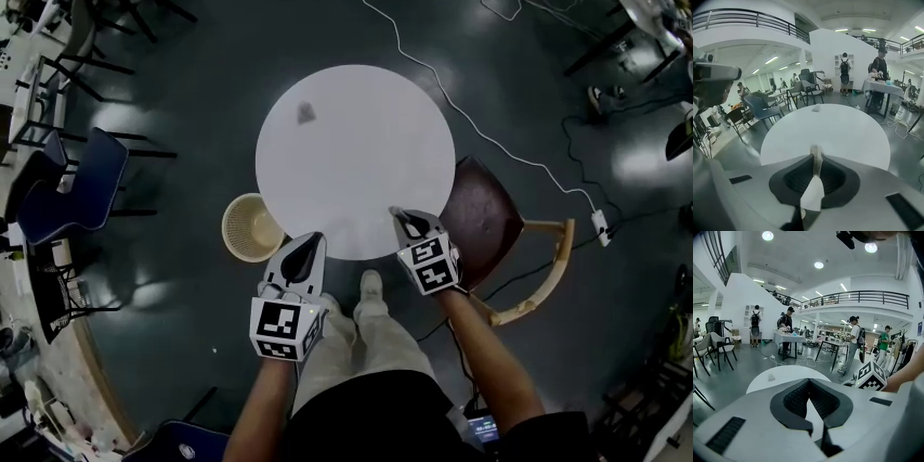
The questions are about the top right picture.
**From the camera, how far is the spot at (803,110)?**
Around 47.8 cm

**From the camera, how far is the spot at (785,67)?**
Around 521.4 cm

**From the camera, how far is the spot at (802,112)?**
Around 44.8 cm

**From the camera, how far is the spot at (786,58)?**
Around 446.3 cm

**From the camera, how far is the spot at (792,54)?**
Around 412.6 cm

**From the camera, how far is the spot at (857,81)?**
Around 327.5 cm

